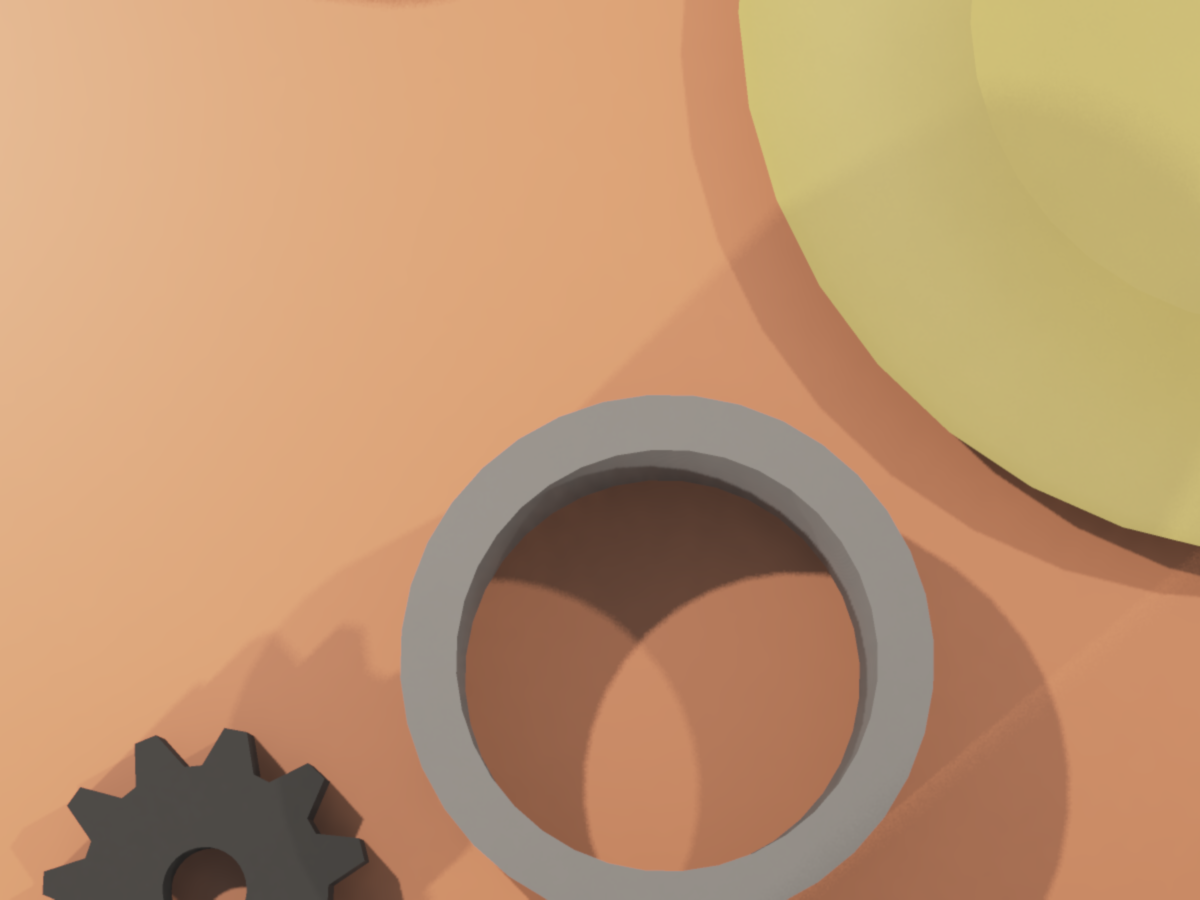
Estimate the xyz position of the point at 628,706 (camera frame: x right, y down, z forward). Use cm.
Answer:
(0.5, 4.9, 73.1)

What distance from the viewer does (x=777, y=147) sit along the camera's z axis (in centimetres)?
72.8

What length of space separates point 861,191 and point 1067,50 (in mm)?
52

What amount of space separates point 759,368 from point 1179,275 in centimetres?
8.3

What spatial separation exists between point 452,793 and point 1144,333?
164 millimetres

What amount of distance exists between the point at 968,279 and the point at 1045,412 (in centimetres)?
3.0

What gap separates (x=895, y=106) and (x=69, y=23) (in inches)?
6.41

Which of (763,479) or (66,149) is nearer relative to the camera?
(763,479)

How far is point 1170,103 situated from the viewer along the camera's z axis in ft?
2.433

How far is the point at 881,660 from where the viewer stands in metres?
0.684

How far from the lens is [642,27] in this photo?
2.452ft

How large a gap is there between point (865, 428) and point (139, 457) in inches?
5.54

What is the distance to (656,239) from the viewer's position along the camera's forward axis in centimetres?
74.2

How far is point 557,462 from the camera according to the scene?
68.8cm

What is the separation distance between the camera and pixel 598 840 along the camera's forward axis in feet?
2.388

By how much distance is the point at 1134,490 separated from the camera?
72.1cm

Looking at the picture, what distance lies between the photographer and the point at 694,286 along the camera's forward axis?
74.1cm

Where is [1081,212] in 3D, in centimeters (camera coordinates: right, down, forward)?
(9.4, -4.6, 73.9)

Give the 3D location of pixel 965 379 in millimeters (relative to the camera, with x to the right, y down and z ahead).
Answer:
(70, -13, 724)
